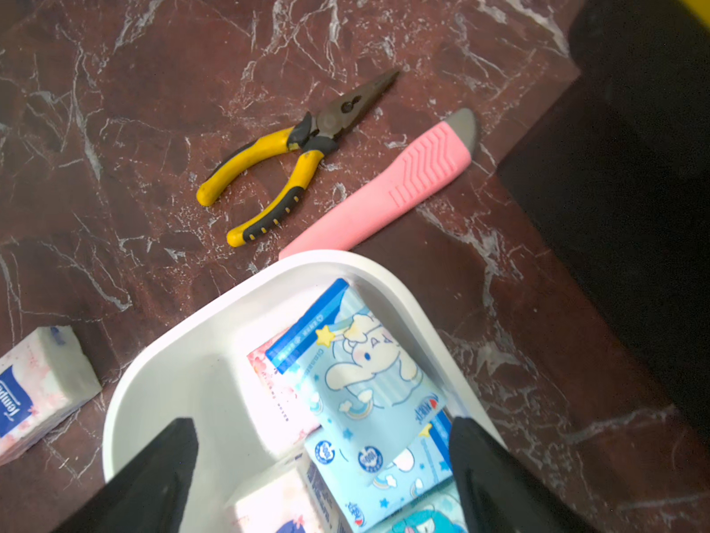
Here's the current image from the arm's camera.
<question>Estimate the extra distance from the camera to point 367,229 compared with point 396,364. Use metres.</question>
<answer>0.056 m</answer>
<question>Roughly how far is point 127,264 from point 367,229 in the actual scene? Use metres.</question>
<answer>0.179 m</answer>
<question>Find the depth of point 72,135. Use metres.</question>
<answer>0.216 m</answer>
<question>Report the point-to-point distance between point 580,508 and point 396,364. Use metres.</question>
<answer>0.149 m</answer>
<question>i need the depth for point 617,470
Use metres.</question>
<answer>0.193 m</answer>
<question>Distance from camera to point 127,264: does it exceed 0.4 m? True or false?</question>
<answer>false</answer>
